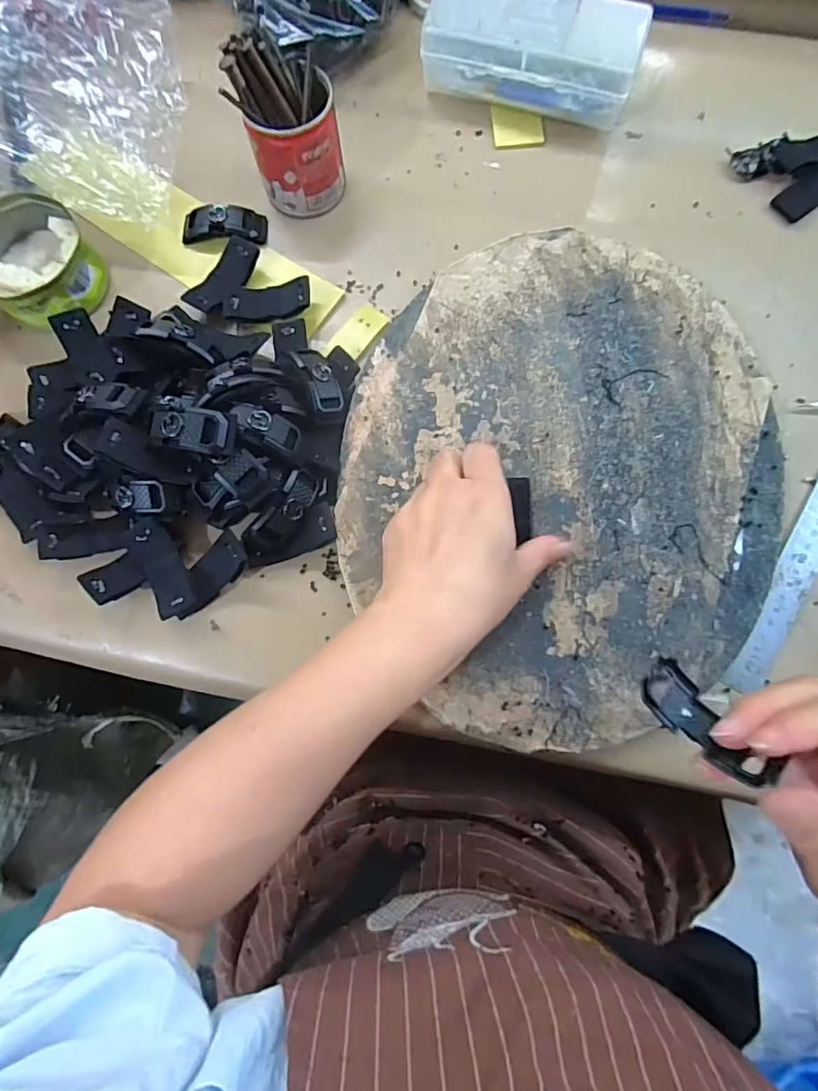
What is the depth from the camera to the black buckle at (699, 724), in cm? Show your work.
Opposite edges: (647, 673), (776, 784)
True size across the line of sight ≈ 7.0 cm
Size in the image = √((776 − 647)² + (784 − 673)²) = 170 px
Focal length ≈ 530 px
Distance from the camera = focal length × true size ÷ size in the image = 530 × 7.0 ÷ 170 = 21.8 cm
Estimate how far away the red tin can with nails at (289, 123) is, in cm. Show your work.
Opposite edges: (244, 30), (329, 212)
True size across the line of sight ≈ 14.6 cm
Size in the image = √((329 − 244)² + (212 − 30)²) = 201 px
Distance from the camera = focal length × true size ÷ size in the image = 530 × 14.6 ÷ 201 = 38.5 cm
